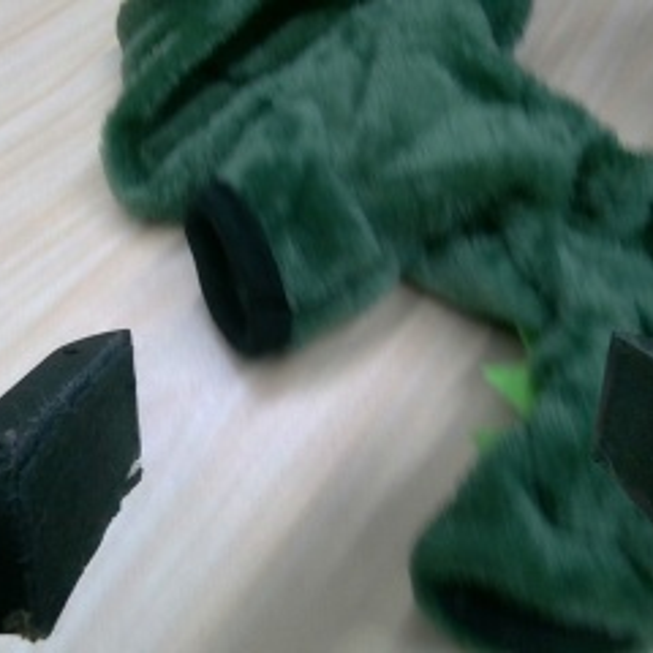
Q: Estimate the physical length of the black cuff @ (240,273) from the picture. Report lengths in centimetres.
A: 4.9 centimetres
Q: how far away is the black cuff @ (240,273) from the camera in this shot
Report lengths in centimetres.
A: 15.7 centimetres
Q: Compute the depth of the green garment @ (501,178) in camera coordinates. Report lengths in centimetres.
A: 16.9 centimetres
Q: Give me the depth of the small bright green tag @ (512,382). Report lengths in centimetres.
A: 17.3 centimetres
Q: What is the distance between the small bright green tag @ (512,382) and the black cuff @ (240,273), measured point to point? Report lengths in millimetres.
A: 85 millimetres
